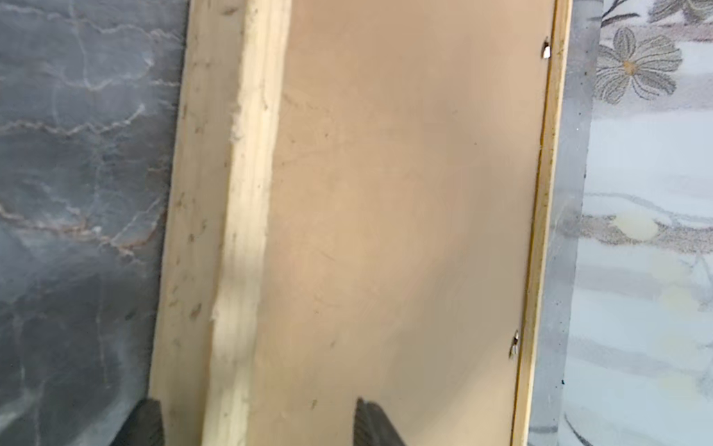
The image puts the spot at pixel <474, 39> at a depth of 22.9 cm.
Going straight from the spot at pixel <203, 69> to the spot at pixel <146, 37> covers 1.4 cm.
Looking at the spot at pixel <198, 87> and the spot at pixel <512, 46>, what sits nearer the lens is the spot at pixel <198, 87>.
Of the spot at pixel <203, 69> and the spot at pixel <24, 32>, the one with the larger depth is the spot at pixel <203, 69>.
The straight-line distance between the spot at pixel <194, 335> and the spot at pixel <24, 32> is 6.6 cm.
